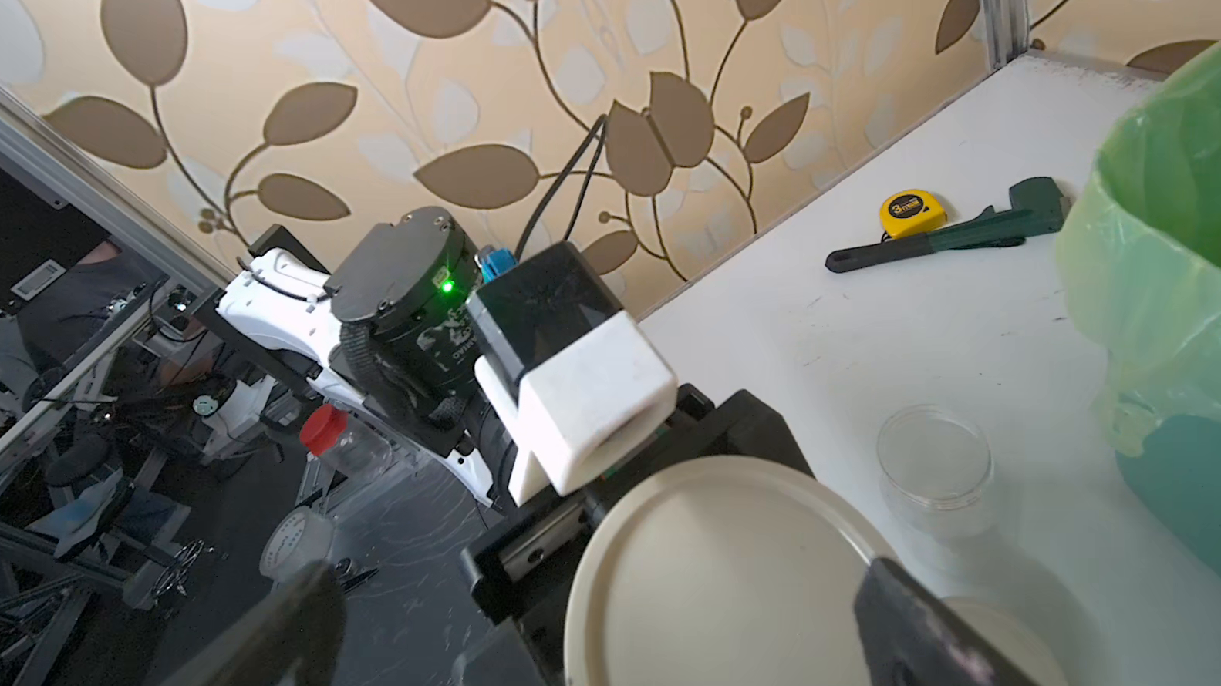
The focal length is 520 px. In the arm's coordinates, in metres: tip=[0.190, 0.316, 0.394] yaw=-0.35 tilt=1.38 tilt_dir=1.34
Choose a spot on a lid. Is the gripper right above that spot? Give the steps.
Lid: pixel (716, 669)
Going straight down, the gripper lands at: (674, 652)
Offset right in the picture: about 0.007 m
Offset up in the picture: about -0.003 m
Picture right, in the arm's axes = (cos(yaw), sin(yaw)) = (cos(-0.35), sin(-0.35)) = (0.939, -0.343)
Picture up, in the arm's axes = (-sin(yaw), cos(yaw)) = (0.343, 0.939)
Move = offset right * picture right + offset up * picture up = 0.007 * (0.939, -0.343) + (-0.003) * (0.343, 0.939) = (0.006, -0.005) m
Goal = tip + move = (0.190, 0.316) + (0.006, -0.005) = (0.196, 0.311) m
Length of the move = sqrt(0.006^2 + (-0.005)^2) = 0.008 m
Lined up (within 0.02 m)? 0.008 < 0.02, so yes
